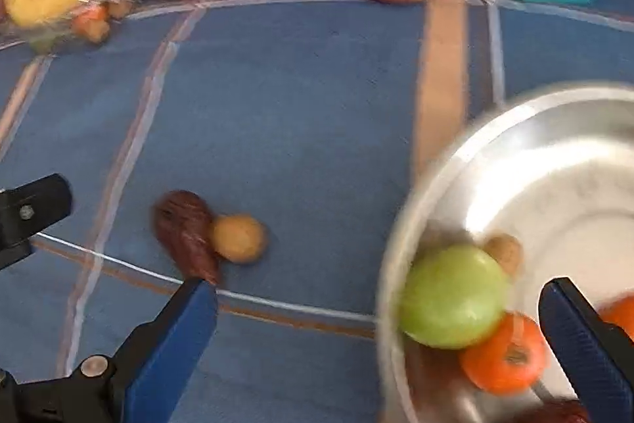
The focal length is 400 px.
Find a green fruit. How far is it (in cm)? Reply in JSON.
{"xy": [453, 295], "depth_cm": 13.5}
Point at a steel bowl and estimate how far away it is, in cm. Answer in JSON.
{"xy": [608, 118], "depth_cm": 19.2}
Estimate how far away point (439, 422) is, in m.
0.14
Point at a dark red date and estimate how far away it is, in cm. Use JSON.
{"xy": [185, 233], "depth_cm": 18.6}
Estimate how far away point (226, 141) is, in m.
0.23
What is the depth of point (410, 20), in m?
0.26
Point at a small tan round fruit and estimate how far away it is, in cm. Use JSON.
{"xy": [238, 237], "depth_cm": 18.8}
